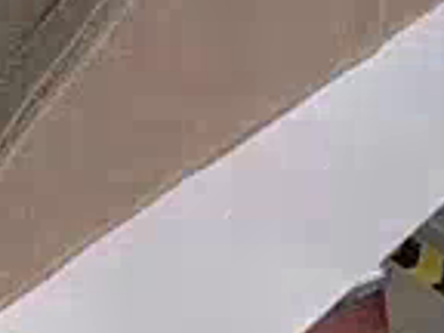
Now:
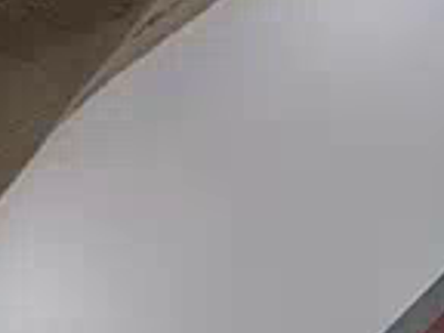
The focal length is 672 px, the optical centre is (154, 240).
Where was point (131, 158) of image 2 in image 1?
[102, 286]
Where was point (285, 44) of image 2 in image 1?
[210, 212]
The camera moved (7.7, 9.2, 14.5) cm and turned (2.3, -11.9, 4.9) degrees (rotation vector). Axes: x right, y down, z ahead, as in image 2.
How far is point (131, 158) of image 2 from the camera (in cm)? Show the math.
Match in image 1: (102, 286)
Lens distortion: small
Corrected for the turn = (102, 286) rotated by (-2.3, 11.9, -4.9) degrees = (247, 312)
Parallax in y = 312 - 158 = 154 px
Pixels from centre = 312 - 240 = 72 px
Depth = (focal length * move down - pixels from centre * move ahead) / parallax = (672 * 9.2 - 72 * 14.5) / 154 = (6182.4 - 1044) / 154 = 5138.4 / 154 = 33.4 cm
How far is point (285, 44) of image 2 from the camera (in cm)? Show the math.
Match in image 1: (210, 212)
Lens distortion: small
Corrected for the turn = (210, 212) rotated by (-2.3, 11.9, -4.9) degrees = (353, 227)
Parallax in y = 227 - 44 = 183 px
Pixels from centre = 227 - 240 = -13 px
Depth = (focal length * move down - pixels from centre * move ahead) / parallax = (672 * 9.2 - (-13) * 14.5) / 183 = (6182.4 - (-188.5)) / 183 = 6370.9 / 183 = 34.8 cm
